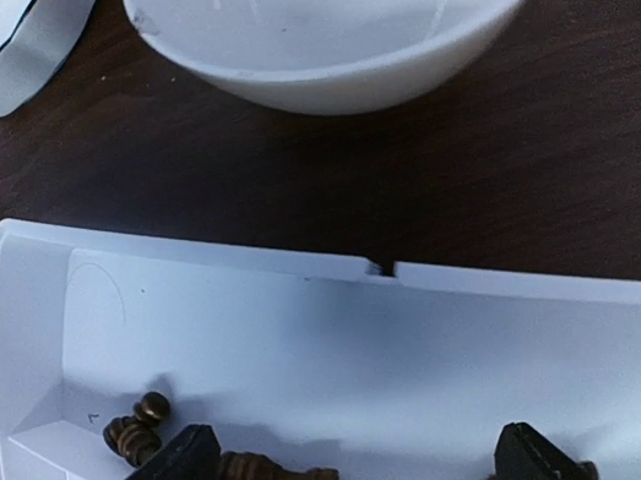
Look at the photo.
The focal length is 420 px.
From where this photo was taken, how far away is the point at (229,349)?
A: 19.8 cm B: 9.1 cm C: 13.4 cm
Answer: C
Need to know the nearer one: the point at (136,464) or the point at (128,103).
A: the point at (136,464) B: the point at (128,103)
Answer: A
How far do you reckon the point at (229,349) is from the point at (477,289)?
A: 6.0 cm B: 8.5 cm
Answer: B
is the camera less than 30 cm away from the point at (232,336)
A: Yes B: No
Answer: A
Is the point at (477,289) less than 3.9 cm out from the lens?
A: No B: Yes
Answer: A
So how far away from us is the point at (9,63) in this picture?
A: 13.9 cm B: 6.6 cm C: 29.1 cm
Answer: A
